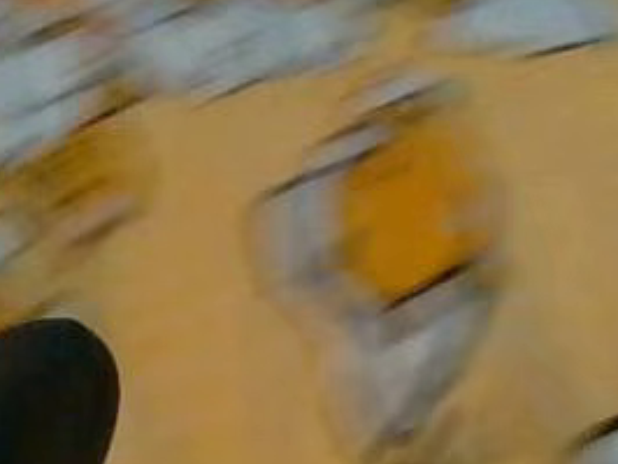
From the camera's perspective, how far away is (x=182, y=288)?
419 mm

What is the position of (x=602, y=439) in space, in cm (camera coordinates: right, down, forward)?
(11.0, 7.9, 34.9)

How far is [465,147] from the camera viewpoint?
0.488 m

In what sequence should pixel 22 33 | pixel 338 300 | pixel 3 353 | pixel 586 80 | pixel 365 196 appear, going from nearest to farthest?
pixel 3 353, pixel 338 300, pixel 365 196, pixel 586 80, pixel 22 33

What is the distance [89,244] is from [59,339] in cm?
36.6

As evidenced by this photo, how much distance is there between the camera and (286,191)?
46.8 centimetres

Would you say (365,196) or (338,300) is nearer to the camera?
(338,300)

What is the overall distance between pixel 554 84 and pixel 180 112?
211 millimetres

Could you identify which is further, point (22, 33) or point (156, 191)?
point (22, 33)

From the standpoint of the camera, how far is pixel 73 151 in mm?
520

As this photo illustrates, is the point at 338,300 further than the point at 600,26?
No

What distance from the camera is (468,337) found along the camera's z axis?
1.209 feet

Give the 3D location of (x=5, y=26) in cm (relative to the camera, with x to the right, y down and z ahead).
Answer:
(-21.5, -14.4, 68.3)

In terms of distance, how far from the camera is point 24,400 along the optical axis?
0.264 feet

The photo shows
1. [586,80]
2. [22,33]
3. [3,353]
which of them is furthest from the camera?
[22,33]

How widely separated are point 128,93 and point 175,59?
47mm

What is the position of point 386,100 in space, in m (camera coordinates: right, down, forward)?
(0.043, -0.071, 0.531)

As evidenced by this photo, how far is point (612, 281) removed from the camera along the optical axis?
0.411 metres

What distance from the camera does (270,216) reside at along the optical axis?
45.2cm

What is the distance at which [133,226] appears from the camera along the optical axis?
459mm

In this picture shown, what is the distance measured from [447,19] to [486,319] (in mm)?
284

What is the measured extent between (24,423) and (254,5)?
0.603 metres

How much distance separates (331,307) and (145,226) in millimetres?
112
